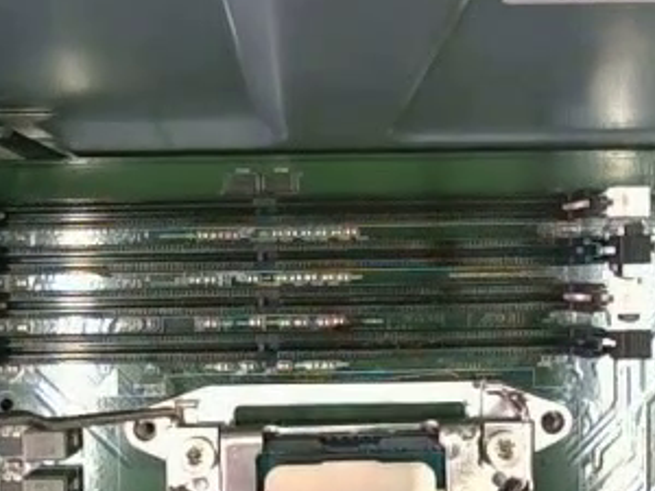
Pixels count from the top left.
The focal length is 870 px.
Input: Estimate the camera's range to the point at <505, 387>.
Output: Approx. 197 mm.
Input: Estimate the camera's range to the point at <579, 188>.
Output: Approx. 201 mm.
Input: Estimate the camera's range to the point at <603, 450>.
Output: Approx. 202 mm.
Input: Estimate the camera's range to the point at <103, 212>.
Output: Approx. 200 mm.
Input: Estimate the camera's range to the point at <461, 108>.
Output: Approx. 156 mm.
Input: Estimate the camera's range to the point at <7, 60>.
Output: Approx. 130 mm.
